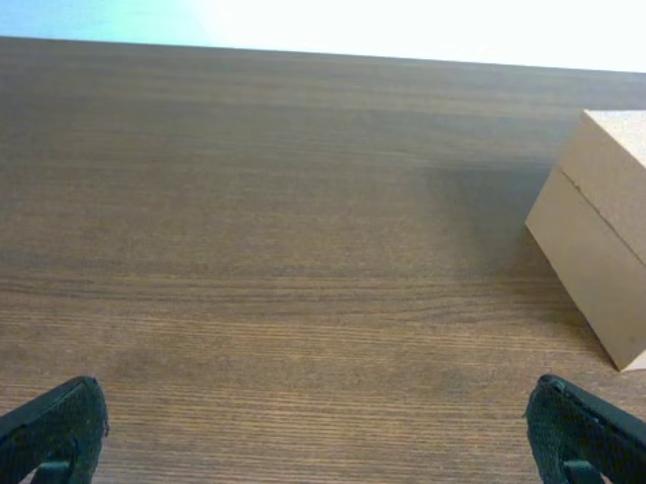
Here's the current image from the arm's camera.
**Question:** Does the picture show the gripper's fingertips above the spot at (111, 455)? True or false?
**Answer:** true

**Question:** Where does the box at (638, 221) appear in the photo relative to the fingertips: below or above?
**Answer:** above

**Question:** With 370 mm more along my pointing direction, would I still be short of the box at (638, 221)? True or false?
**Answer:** false

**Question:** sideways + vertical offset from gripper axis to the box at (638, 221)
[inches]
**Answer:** right by 6.9 in / down by 0.9 in

